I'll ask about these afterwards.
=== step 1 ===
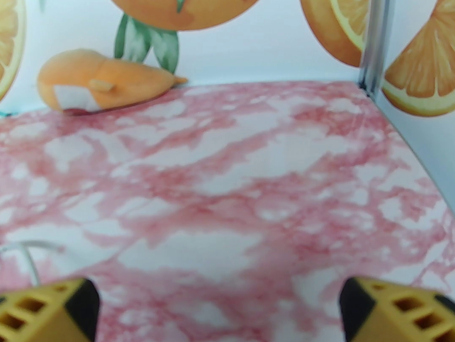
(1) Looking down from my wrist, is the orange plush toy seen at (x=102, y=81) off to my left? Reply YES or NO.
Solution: YES
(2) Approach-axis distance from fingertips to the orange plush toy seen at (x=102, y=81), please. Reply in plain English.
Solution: Approx. 281 mm.
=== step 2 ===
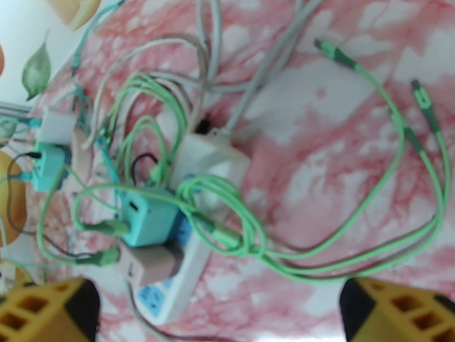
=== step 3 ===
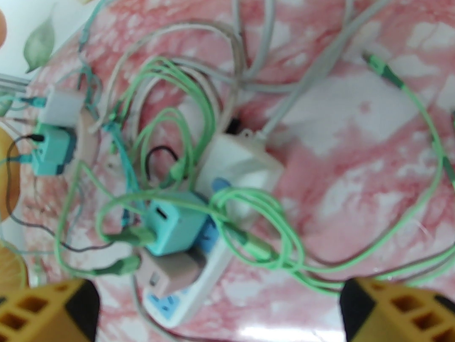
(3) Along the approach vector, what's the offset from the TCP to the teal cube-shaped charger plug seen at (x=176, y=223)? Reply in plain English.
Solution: Approximately 80 mm.
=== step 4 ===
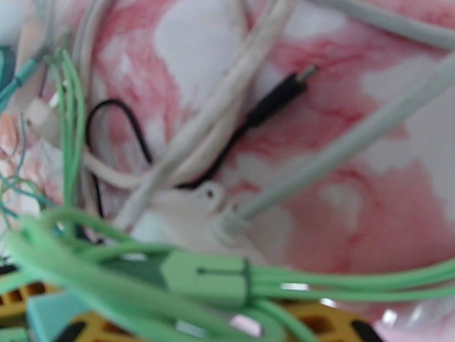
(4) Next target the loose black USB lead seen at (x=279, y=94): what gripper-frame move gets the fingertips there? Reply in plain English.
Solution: The fingertips need to go 17 mm right, 64 mm up and 31 mm forward.
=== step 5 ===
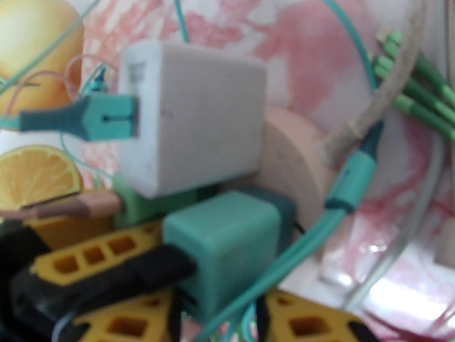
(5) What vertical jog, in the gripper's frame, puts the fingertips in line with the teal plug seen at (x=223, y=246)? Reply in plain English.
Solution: Offset is 29 mm up.
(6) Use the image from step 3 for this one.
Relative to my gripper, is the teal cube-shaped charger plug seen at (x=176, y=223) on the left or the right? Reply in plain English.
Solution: Left for the teal cube-shaped charger plug seen at (x=176, y=223).
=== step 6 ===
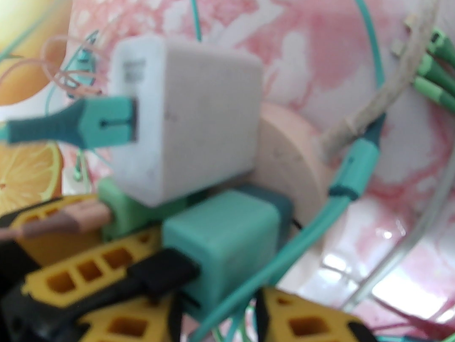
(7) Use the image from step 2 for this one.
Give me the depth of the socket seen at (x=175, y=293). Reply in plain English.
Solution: 224 mm, roughly.
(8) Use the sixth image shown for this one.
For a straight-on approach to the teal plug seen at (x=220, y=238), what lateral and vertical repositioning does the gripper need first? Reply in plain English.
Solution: 2 mm left and 31 mm up.
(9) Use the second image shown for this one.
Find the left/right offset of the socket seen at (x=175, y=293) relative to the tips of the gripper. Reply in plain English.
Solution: 41 mm left, roughly.
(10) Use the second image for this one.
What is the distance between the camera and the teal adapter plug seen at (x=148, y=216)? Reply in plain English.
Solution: About 190 mm.
